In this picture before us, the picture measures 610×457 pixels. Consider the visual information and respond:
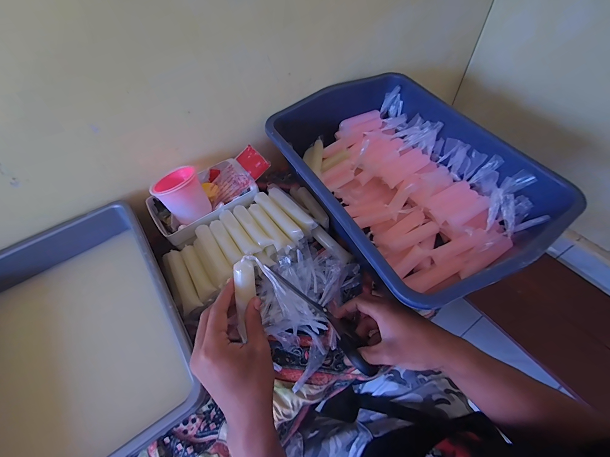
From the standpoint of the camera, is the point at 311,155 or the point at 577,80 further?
the point at 577,80

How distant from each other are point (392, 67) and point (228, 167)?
0.848 metres

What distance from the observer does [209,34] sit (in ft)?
1.420

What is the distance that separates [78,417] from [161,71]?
50.7 centimetres

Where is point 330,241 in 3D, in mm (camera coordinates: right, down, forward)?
(51, 26, 553)

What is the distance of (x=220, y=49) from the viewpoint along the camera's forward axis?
45.8 centimetres

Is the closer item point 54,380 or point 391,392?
point 54,380

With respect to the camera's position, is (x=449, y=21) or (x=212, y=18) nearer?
(x=212, y=18)

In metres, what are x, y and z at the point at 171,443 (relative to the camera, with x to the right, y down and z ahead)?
(-0.188, 0.303, 0.396)

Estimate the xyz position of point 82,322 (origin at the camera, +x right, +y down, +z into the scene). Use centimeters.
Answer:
(-34.9, 14.8, 44.0)

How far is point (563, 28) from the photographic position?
27.69 inches

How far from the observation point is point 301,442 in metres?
0.499

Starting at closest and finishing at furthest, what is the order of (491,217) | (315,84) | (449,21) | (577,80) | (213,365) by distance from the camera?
1. (213,365)
2. (491,217)
3. (315,84)
4. (577,80)
5. (449,21)

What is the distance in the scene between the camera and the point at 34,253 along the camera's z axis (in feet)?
1.520

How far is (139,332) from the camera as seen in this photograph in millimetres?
475

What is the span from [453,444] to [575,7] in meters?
0.940

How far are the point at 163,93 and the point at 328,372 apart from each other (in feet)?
1.693

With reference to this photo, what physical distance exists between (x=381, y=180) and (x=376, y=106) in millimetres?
212

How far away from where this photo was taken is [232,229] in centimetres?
50.7

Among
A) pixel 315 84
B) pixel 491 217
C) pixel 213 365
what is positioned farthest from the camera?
pixel 315 84

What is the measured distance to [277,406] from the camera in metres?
0.417

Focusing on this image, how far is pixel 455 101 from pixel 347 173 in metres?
0.691

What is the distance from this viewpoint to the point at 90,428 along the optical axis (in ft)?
1.260
